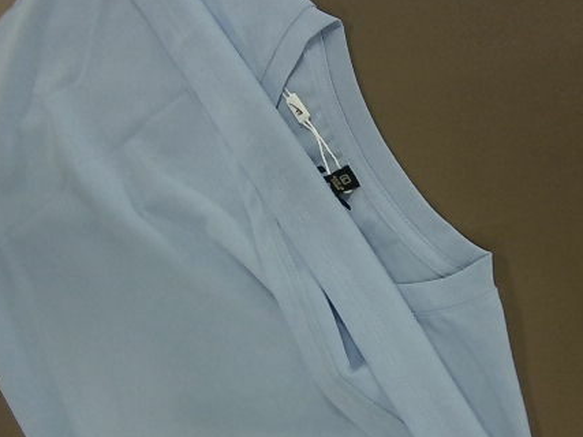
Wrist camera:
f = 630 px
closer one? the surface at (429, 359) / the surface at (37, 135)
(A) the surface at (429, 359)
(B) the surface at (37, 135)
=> (A) the surface at (429, 359)
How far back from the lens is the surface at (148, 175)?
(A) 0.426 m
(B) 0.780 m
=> (A) 0.426 m
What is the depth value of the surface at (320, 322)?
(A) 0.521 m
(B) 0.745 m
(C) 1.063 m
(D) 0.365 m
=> (D) 0.365 m
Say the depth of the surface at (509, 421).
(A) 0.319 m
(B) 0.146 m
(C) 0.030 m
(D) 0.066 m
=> (A) 0.319 m
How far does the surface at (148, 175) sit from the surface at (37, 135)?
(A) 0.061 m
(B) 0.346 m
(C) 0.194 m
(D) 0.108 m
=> (D) 0.108 m
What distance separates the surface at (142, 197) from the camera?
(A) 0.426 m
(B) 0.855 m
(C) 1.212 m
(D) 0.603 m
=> (A) 0.426 m
